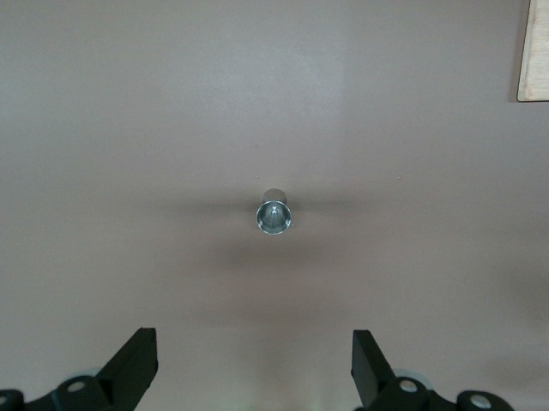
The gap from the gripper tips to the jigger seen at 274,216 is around 311 millimetres.
